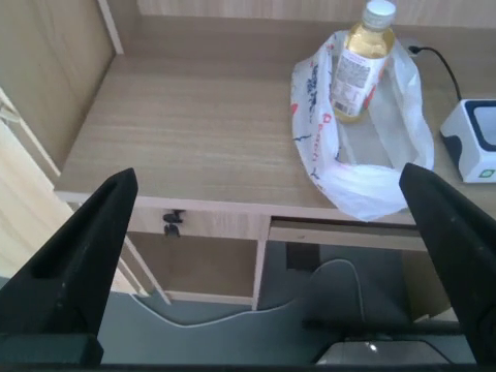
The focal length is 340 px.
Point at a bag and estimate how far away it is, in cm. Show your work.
Pixel: (355, 155)
Endpoints: (292, 139), (422, 112)
Size in the image = sqrt((422 - 292)^2 + (139 - 112)^2) = 133 px
True size ≈ 19.7 cm
Distance from the camera = focal length * true size / size in the image = 340 * 19.7 / 133 = 50.4 cm
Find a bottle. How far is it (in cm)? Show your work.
Pixel: (370, 40)
Endpoints: (342, 52), (383, 68)
Size in the image = sqrt((383 - 342)^2 + (68 - 52)^2) = 44 px
True size ≈ 6.3 cm
Distance from the camera = focal length * true size / size in the image = 340 * 6.3 / 44 = 48.7 cm
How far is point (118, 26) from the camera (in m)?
0.64
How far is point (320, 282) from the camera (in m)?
1.14
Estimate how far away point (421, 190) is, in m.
0.12
